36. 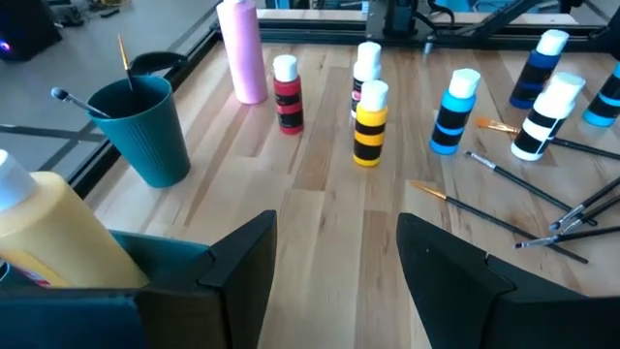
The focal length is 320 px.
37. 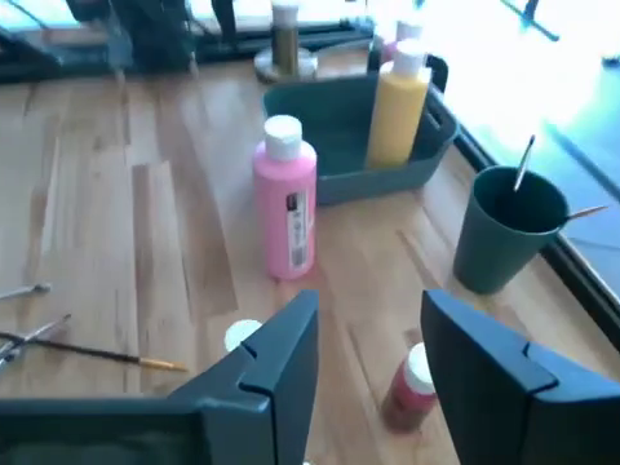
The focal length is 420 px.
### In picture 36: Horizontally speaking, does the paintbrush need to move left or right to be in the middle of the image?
Left

